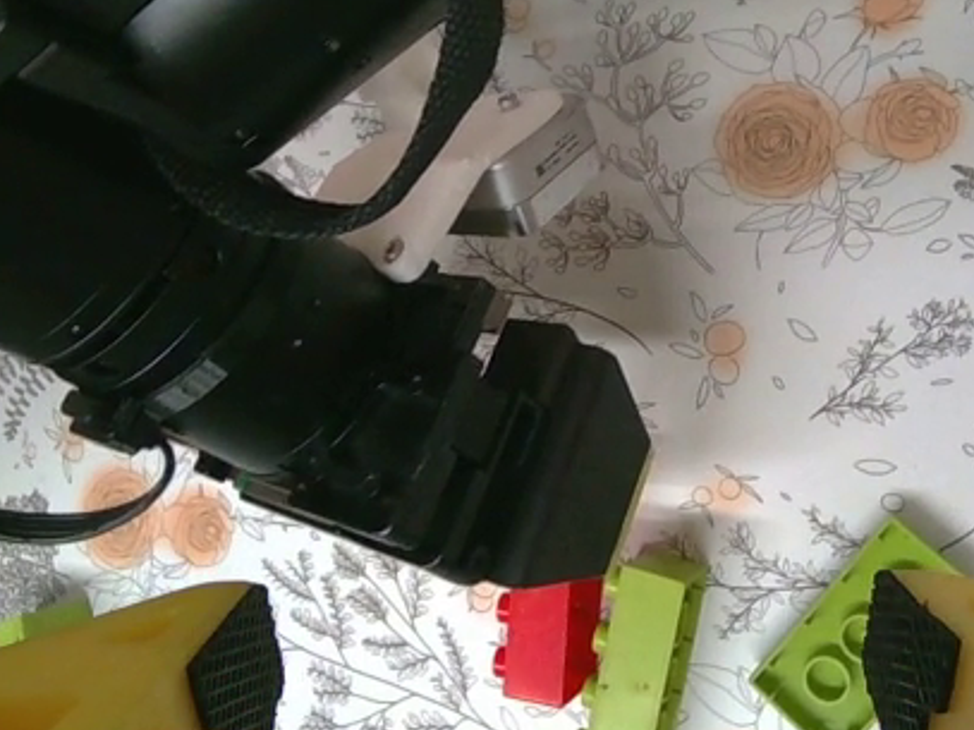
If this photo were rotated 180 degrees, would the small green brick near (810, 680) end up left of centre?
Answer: Yes.
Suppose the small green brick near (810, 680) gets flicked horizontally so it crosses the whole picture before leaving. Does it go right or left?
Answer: Left.
